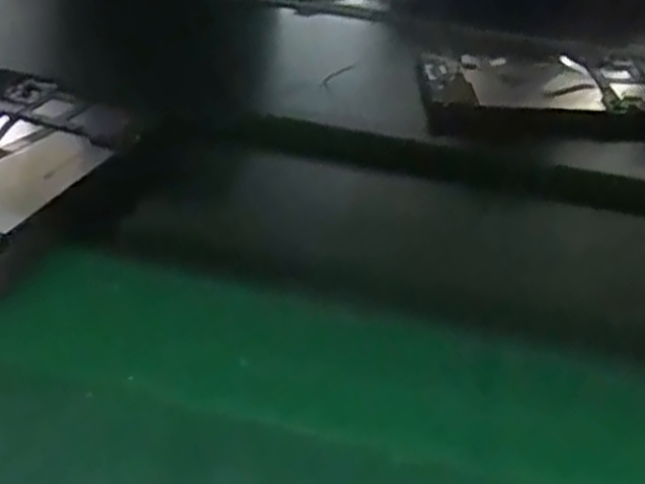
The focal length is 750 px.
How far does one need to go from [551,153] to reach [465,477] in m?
0.406

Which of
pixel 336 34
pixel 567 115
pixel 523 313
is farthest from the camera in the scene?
pixel 336 34

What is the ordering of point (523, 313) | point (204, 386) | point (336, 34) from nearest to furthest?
point (204, 386)
point (523, 313)
point (336, 34)

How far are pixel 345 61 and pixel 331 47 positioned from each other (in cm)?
2.5

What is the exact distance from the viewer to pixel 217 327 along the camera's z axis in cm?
49.0

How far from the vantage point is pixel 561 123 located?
73.7 cm

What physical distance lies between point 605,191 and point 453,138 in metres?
0.150

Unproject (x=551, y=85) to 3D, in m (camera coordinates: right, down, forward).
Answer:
(0.240, -0.164, 0.781)

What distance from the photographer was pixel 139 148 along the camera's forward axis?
597 millimetres

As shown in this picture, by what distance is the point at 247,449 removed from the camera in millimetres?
425

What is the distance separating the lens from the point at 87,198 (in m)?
0.546

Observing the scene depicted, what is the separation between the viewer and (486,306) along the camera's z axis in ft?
1.966

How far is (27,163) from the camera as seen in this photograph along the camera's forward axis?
571 millimetres

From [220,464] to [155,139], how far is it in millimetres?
280

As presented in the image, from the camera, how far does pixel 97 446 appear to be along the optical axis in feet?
1.631

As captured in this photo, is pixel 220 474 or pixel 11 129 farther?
pixel 11 129

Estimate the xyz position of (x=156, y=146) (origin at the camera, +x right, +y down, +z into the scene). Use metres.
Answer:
(-0.130, -0.075, 0.595)

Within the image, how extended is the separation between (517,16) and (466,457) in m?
0.984

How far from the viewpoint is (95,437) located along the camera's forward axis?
1.631 feet

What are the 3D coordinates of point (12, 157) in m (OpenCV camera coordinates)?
(-0.237, -0.065, 0.586)

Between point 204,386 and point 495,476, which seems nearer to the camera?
point 495,476

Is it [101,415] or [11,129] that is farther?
[11,129]

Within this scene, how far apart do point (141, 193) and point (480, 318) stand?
10.95 inches
